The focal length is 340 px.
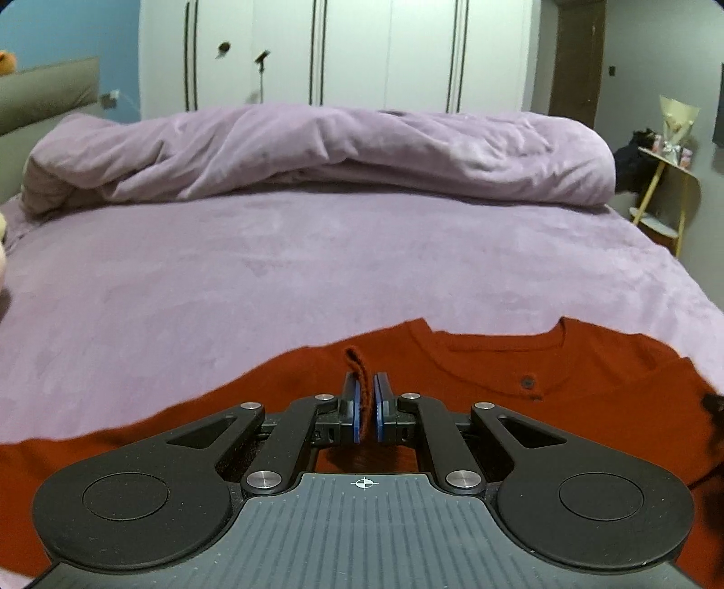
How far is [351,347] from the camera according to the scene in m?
0.293

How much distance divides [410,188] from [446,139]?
5.17 inches

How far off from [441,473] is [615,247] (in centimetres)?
67.4

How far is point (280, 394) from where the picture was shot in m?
0.249

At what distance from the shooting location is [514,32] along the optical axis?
4.427 feet

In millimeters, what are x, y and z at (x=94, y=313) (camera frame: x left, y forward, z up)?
(330, 318, -16)

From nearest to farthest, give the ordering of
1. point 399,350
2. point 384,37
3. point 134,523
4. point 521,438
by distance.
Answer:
point 134,523 < point 521,438 < point 399,350 < point 384,37

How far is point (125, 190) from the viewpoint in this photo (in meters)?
0.595

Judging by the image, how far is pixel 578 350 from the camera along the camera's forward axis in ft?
0.956

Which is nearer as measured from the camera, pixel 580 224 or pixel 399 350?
pixel 399 350

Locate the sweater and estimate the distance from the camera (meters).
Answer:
[498, 363], 0.286 meters

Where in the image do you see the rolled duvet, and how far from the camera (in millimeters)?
[340, 150], 612 millimeters

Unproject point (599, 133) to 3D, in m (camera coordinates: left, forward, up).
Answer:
(-2.005, 2.101, 1.409)

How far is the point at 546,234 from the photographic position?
534 millimetres

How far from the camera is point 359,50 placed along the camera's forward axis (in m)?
1.499

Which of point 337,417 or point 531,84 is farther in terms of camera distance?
point 531,84

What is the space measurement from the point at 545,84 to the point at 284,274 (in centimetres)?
380.2

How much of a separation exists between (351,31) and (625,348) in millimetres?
1932

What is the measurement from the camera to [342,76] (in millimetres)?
1591

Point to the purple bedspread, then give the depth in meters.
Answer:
[317,272], 0.408 meters
